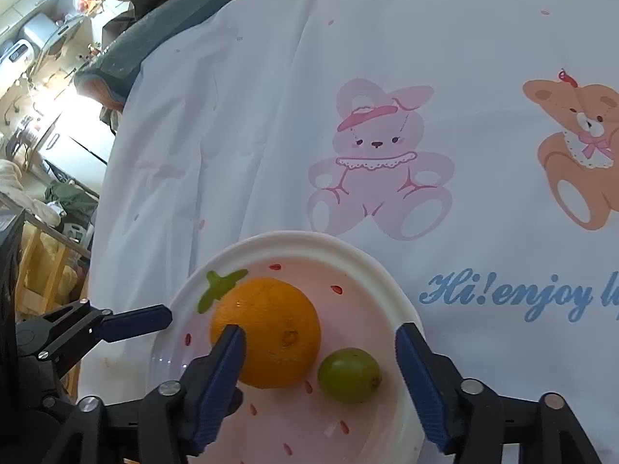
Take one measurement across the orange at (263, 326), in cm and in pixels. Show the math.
True size ≈ 6.0 cm
Endpoints: (234, 288), (303, 376)
Apparent size = √((303 - 234)² + (376 - 288)²) = 112 px
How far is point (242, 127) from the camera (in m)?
0.290
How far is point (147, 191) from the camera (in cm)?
32.4
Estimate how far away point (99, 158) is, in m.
1.823
